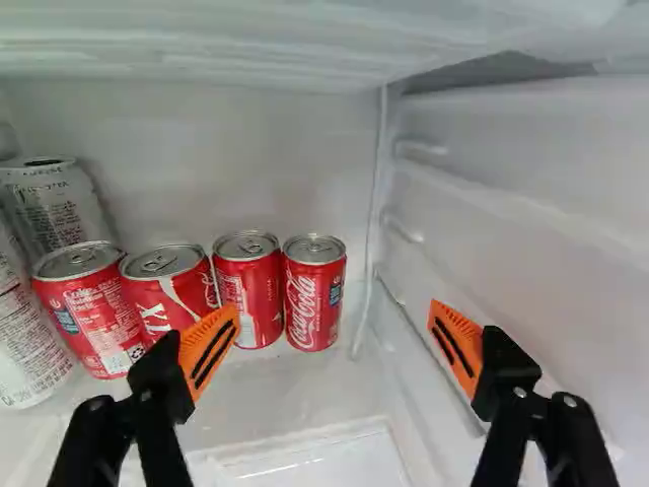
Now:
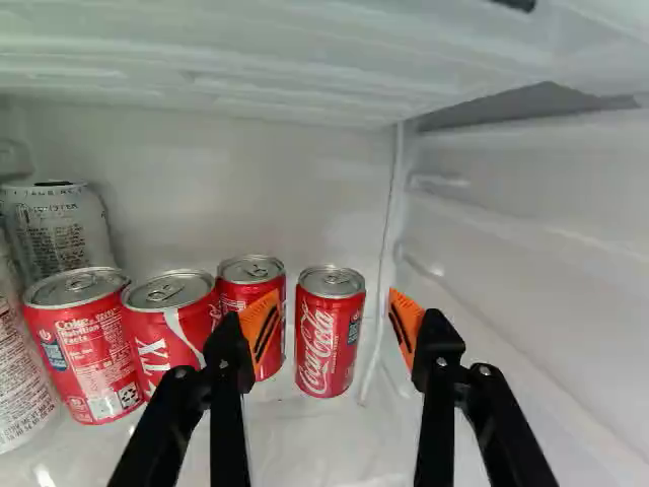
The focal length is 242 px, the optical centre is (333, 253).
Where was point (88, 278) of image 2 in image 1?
[87, 252]
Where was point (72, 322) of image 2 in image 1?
[78, 291]
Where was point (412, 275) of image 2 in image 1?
[397, 242]
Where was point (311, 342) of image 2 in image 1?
[297, 304]
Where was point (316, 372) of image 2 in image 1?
[303, 330]
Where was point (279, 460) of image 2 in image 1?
[279, 406]
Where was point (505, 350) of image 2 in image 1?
[470, 308]
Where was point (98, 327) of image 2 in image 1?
[102, 295]
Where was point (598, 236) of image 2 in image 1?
[553, 204]
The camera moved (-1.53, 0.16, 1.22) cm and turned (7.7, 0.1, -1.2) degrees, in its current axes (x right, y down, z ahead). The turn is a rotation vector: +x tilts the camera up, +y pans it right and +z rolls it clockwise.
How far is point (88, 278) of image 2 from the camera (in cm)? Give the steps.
Match in image 1: (87, 252)
Lens distortion: small
Without the rotation = (87, 252) rotated by (-7.7, -0.1, 1.2) degrees = (84, 279)
Shift in x = 84 − 88 = -4 px, too small to triangulate
Depth by eye ≈ 16.5 cm
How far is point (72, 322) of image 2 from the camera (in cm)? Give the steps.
Match in image 1: (78, 291)
Lens distortion: too large to triangulate
Depth by eye ≈ 13.9 cm
